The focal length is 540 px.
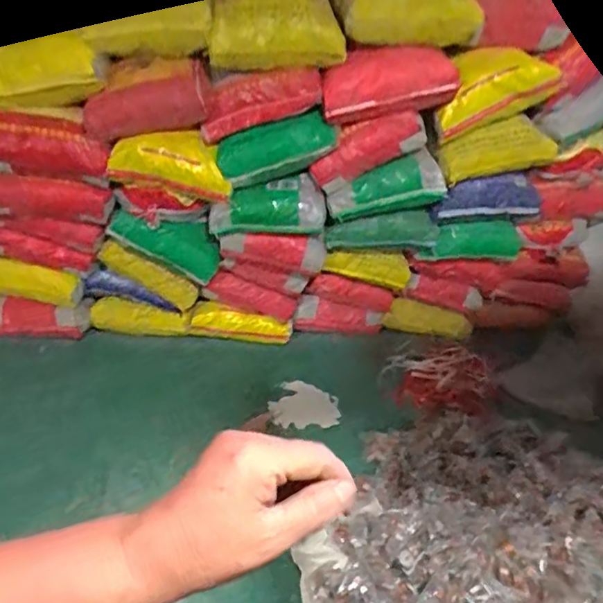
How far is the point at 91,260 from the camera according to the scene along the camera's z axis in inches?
79.12

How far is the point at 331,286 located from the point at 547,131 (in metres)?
0.867

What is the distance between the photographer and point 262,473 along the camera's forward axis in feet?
0.979

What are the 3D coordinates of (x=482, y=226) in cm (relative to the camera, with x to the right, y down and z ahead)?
(61.8, -25.6, 185.4)

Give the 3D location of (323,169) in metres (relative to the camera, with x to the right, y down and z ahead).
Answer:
(0.066, -0.402, 1.655)

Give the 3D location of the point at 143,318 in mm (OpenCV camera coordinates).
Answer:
(-610, 66, 2103)

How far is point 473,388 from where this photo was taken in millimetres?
1858

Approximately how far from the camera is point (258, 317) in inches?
82.08

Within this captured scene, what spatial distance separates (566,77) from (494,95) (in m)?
0.235

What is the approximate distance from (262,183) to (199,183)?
0.721ft

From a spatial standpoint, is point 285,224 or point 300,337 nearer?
point 285,224

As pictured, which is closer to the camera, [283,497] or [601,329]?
[283,497]

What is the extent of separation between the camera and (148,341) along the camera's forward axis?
2180 millimetres

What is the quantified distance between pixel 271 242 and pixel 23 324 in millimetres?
1022

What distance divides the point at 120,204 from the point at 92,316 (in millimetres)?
537

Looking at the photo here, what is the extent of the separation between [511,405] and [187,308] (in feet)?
3.958

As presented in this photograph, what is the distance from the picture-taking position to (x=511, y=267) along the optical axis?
198.6 centimetres

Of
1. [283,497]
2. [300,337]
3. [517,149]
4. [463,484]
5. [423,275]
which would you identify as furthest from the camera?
[300,337]

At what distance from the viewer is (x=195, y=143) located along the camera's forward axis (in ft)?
5.362

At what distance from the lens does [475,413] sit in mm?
1803

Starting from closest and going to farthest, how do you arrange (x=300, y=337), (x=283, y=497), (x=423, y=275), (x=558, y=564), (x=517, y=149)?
1. (x=283, y=497)
2. (x=558, y=564)
3. (x=517, y=149)
4. (x=423, y=275)
5. (x=300, y=337)

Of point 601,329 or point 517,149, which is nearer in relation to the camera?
point 517,149

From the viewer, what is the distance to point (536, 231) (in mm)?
1901
